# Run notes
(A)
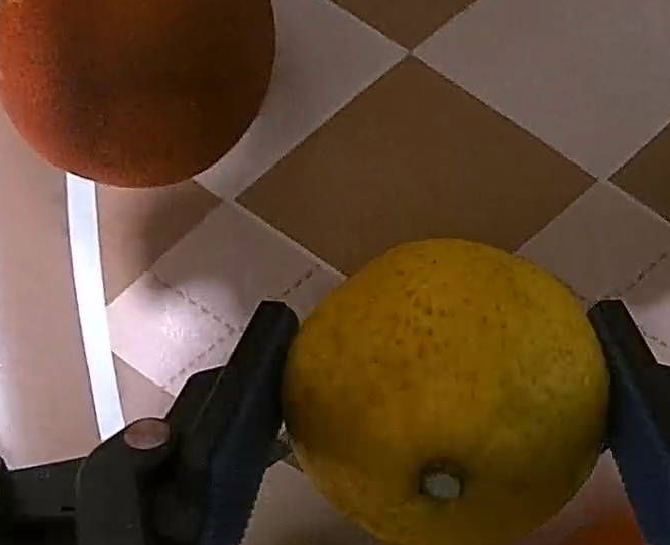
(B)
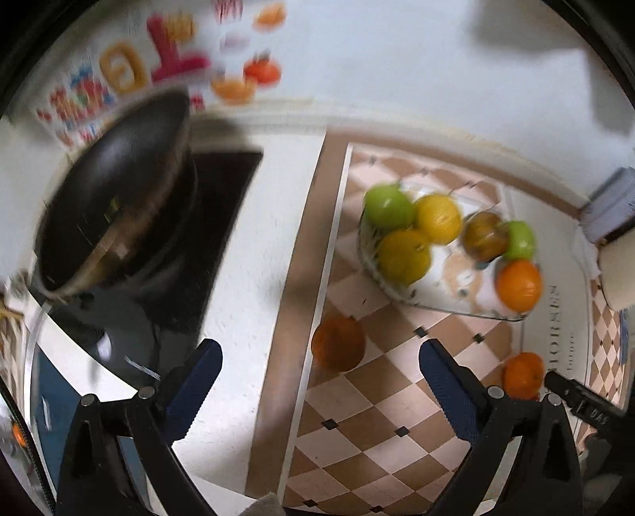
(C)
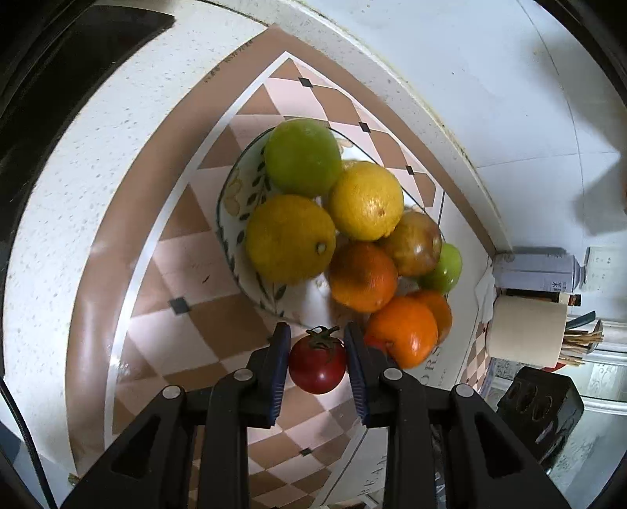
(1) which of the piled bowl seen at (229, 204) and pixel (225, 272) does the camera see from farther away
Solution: Pixel (225, 272)
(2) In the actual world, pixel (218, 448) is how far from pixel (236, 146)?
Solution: Roughly 19.5 centimeters
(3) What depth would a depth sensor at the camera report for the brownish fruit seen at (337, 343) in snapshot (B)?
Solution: Roughly 21.5 centimeters
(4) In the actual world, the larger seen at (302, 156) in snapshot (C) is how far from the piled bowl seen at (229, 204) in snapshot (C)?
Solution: Roughly 5.6 centimeters
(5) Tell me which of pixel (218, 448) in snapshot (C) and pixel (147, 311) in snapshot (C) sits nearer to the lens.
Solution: Pixel (218, 448) in snapshot (C)
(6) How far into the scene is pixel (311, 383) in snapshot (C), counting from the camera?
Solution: Roughly 10.3 centimeters
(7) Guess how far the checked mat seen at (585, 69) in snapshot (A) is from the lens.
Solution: Roughly 12.3 centimeters
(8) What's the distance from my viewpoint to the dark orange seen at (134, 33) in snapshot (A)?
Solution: Roughly 8.8 centimeters
